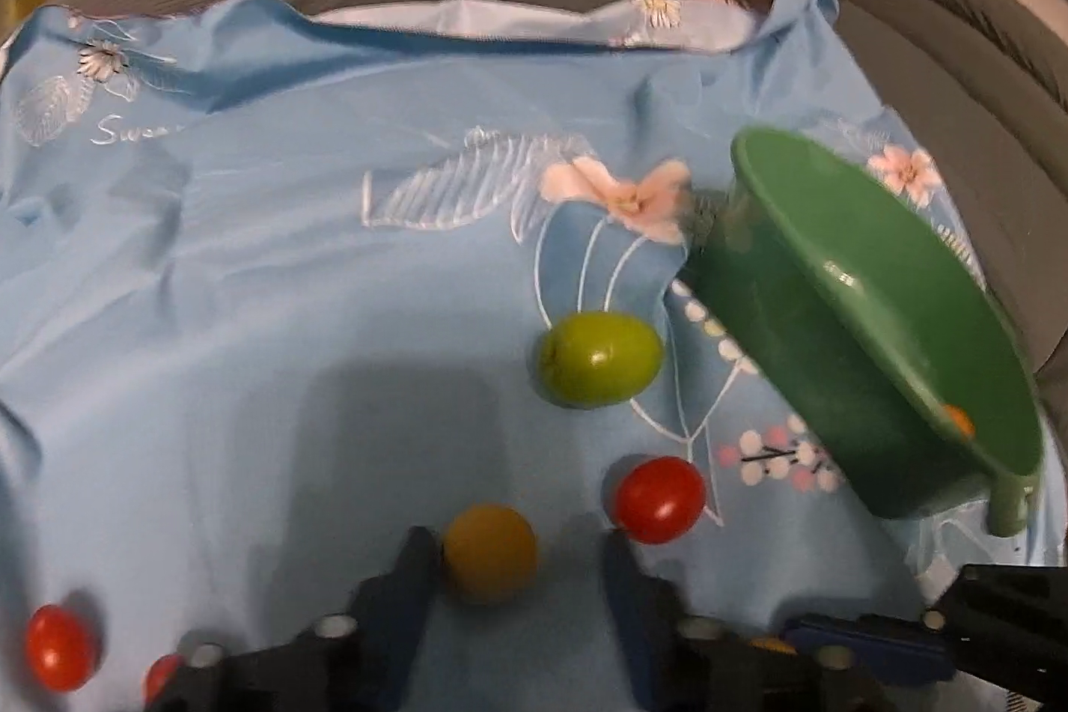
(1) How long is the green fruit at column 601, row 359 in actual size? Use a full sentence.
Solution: The longest side of the green fruit at column 601, row 359 is approximately 4.4cm.
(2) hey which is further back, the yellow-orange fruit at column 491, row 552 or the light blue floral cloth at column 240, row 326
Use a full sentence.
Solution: Comparing how far the yellow-orange fruit at column 491, row 552 and the light blue floral cloth at column 240, row 326 are from the camera, the farther is the light blue floral cloth.
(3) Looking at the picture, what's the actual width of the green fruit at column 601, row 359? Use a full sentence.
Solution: To fit around the green fruit at column 601, row 359, the fingers should spread 3.1cm.
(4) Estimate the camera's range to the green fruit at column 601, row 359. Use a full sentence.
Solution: Relative to the camera, the green fruit at column 601, row 359 sits at a depth of 14.2cm.
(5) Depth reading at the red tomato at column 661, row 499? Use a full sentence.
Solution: Looking through the camera, the red tomato at column 661, row 499 is about 12.7cm away.
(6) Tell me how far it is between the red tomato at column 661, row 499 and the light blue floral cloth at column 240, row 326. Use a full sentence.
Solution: A straight line from the red tomato at column 661, row 499 to the light blue floral cloth at column 240, row 326 would be 15.8cm long.
